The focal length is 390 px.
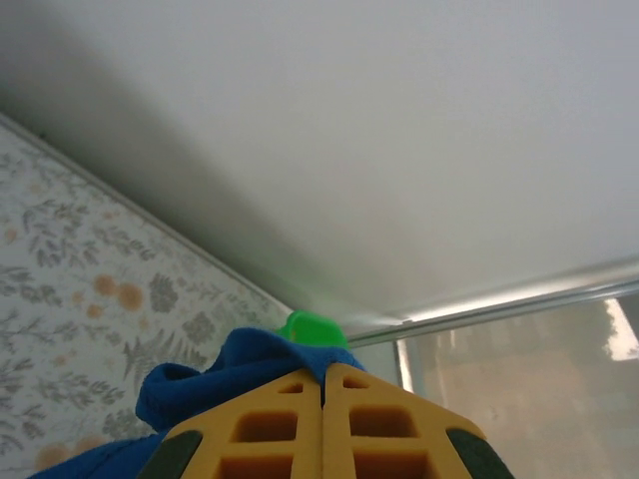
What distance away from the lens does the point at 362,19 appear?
0.404m

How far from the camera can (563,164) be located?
0.590 metres

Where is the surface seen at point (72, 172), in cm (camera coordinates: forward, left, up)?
(51.6, 32.2, 9.0)

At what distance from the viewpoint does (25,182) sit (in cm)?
45.7

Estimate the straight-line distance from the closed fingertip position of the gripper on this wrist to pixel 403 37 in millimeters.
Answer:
426

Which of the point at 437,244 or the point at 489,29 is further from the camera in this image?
the point at 437,244

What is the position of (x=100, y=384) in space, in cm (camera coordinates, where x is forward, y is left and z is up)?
(46.8, 25.8, -17.4)

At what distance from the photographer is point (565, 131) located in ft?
1.769

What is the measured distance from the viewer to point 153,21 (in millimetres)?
399

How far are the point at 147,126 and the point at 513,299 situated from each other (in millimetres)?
887

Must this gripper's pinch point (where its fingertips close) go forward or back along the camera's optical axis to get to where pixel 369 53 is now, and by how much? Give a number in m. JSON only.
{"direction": "forward", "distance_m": 0.340}

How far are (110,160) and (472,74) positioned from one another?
1.615 feet

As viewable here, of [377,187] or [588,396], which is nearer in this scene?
[377,187]

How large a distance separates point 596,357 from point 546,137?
0.576 m

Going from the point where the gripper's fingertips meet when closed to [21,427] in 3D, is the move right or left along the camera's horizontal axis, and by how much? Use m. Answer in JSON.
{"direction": "left", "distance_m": 0.293}

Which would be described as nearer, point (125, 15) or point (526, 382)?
point (125, 15)

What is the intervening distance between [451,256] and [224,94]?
1.787 feet

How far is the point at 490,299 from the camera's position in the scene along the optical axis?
3.173ft

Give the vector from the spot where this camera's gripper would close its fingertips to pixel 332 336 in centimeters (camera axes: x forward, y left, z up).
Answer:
(78.4, -3.8, -18.2)

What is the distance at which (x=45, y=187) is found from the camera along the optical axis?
0.477 m

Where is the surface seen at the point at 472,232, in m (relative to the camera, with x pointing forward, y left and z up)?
(0.726, -0.292, 0.014)

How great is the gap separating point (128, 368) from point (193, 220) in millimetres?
261

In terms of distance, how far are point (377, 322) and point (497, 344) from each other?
0.983 ft

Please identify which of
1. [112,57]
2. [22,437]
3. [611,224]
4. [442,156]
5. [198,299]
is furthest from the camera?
[611,224]

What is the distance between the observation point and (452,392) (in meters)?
0.967

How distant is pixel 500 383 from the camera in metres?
0.921

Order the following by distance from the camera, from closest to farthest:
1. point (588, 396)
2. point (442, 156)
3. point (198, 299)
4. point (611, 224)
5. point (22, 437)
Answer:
point (22, 437) < point (442, 156) < point (198, 299) < point (611, 224) < point (588, 396)
